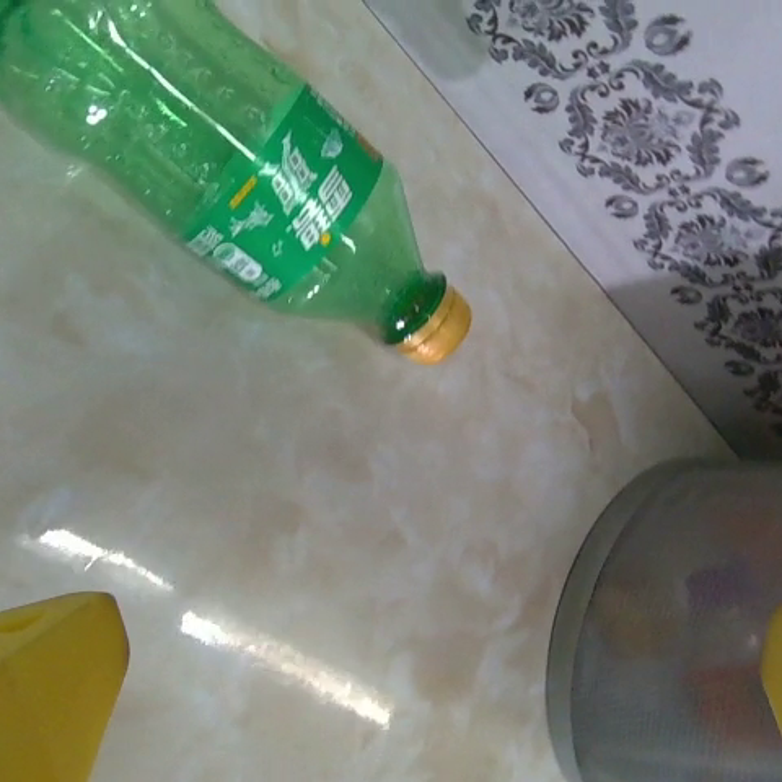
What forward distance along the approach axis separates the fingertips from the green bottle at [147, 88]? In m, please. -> 0.115 metres
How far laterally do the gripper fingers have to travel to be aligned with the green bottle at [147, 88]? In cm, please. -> Left: 7.8 centimetres
